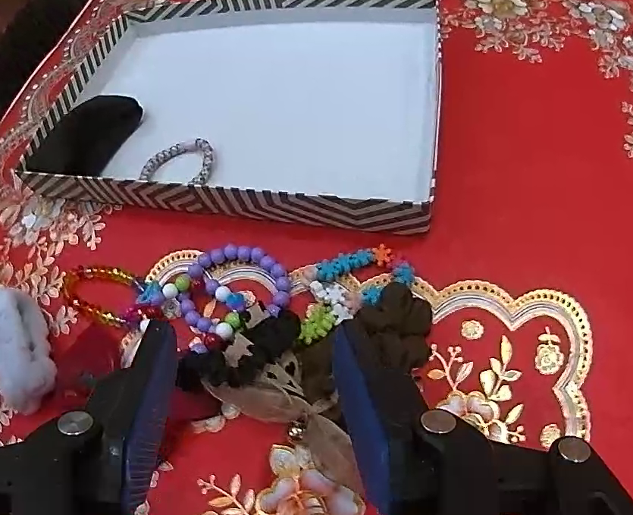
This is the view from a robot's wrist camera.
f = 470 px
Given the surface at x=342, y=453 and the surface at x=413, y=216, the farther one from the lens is the surface at x=413, y=216.
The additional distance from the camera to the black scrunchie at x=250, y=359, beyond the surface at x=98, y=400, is 140 mm.
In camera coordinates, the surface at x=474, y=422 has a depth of 225 mm.
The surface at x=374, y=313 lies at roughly 237 mm from the camera.
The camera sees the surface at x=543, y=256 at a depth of 260 mm.
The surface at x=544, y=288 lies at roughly 251 mm from the camera.
